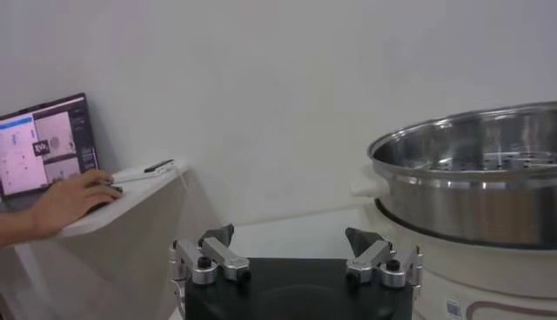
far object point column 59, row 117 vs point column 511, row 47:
point column 59, row 117
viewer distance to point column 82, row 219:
514 mm
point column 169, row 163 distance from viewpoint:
765 mm
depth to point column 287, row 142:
752 mm
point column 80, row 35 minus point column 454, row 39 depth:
172 mm
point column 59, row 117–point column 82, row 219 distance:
491 mm
